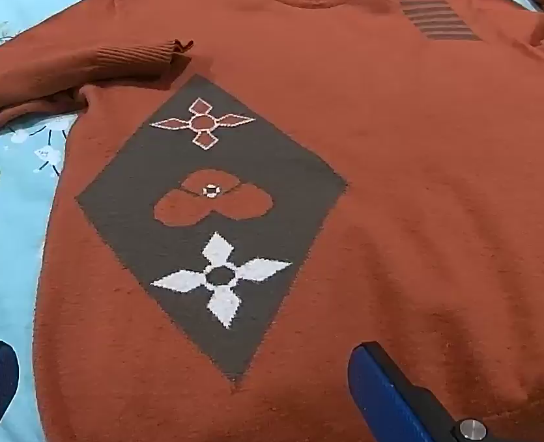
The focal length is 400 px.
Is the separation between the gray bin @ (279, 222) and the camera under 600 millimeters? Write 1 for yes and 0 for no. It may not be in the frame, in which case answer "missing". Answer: missing
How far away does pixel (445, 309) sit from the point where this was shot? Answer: 196 millimeters
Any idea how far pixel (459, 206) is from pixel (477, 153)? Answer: 62 millimeters
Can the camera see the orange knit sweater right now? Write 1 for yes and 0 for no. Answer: 1
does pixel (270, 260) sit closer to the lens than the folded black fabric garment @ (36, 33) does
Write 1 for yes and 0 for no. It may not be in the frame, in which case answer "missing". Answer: missing
